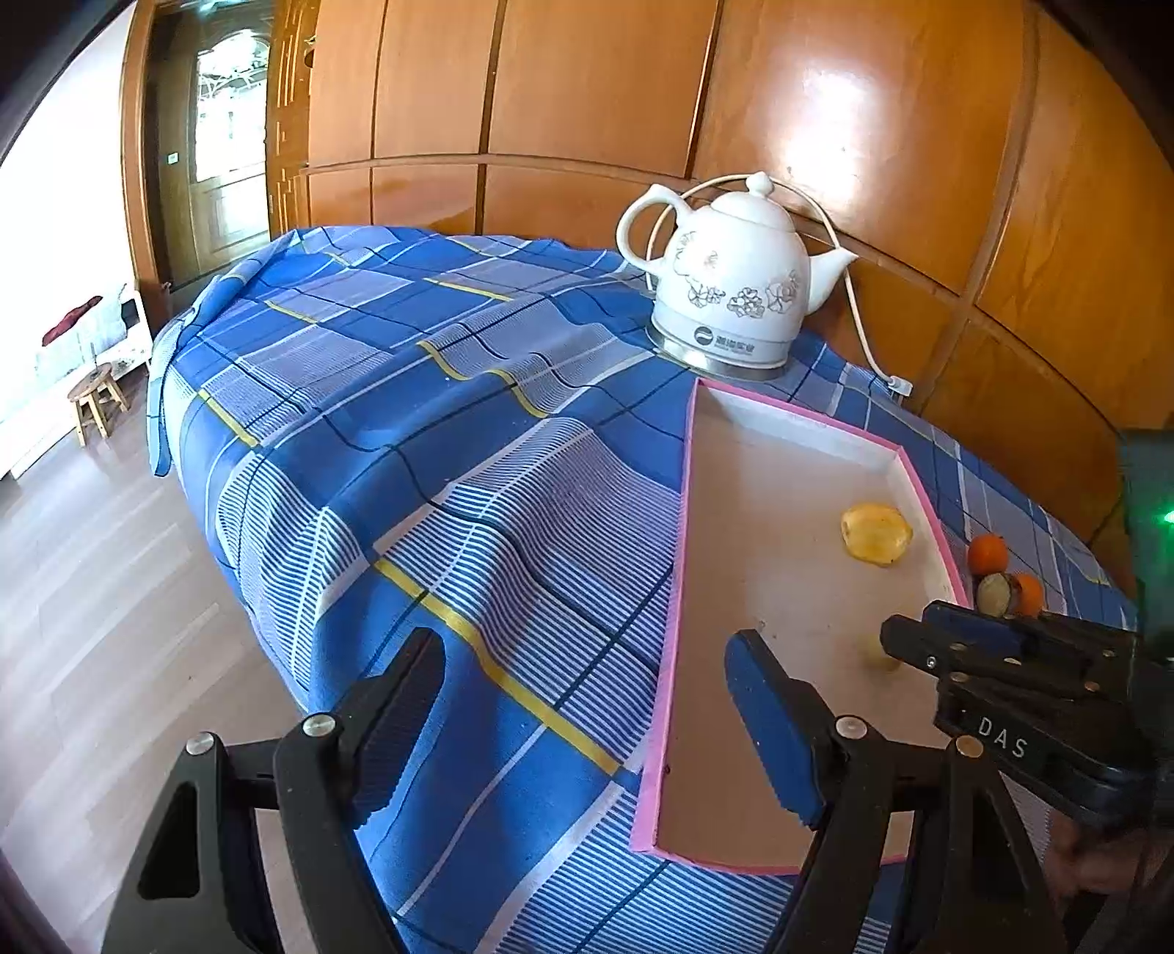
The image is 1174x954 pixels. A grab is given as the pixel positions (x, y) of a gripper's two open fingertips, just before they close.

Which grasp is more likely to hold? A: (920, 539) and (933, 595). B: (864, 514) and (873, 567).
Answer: B

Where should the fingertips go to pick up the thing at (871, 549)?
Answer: [[830, 523], [904, 561]]

